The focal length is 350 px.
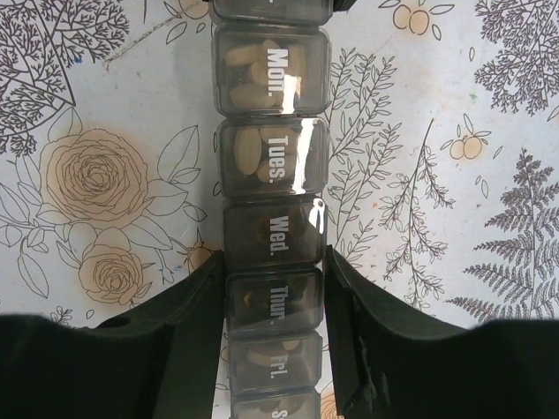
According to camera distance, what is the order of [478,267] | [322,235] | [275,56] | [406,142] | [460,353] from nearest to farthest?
[460,353], [275,56], [322,235], [406,142], [478,267]

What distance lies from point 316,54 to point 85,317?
142 mm

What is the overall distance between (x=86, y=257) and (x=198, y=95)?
8.1 centimetres

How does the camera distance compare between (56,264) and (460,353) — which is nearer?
(460,353)

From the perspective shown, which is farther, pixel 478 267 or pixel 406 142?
pixel 478 267

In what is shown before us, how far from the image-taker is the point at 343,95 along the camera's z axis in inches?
5.73

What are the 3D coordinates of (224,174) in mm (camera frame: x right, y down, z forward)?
(-19, -12, 122)

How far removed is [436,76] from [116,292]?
16.7 cm

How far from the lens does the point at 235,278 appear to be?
130 millimetres

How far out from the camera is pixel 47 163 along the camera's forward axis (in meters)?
0.133

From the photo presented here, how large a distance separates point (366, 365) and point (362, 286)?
30 millimetres

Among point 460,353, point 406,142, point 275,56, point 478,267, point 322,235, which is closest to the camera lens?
point 460,353

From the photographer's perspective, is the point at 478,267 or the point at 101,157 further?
the point at 478,267

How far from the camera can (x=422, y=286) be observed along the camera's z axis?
173 millimetres

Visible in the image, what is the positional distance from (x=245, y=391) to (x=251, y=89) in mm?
118

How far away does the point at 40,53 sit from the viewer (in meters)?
0.124

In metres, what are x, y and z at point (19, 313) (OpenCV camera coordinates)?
(-0.109, 0.044, 0.143)

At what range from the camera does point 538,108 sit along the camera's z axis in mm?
162

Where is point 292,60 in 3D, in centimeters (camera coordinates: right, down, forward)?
(0.4, -4.9, 11.5)

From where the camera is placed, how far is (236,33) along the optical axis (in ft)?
0.362

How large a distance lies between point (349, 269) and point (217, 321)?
0.159 ft

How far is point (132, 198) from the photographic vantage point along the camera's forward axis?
141 mm

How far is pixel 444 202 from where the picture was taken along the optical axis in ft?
0.540
